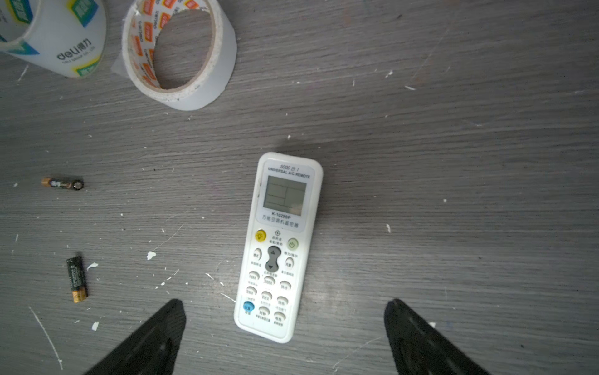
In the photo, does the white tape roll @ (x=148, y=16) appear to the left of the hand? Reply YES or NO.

YES

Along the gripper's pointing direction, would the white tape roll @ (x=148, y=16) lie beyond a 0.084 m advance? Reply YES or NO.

YES

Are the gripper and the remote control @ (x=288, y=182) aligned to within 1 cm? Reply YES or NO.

NO

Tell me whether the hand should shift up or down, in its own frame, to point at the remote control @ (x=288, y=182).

Up

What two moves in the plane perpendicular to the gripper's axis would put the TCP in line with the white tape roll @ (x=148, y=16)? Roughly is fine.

Left by 0.11 m; up by 0.13 m

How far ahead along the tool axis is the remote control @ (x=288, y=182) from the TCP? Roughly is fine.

Approx. 0.08 m

